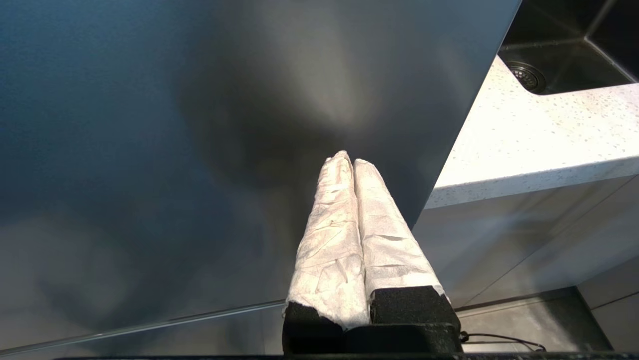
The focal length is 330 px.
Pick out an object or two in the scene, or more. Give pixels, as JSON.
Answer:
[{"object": "plain grey panel", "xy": [199, 125]}]

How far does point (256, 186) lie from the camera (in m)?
0.17
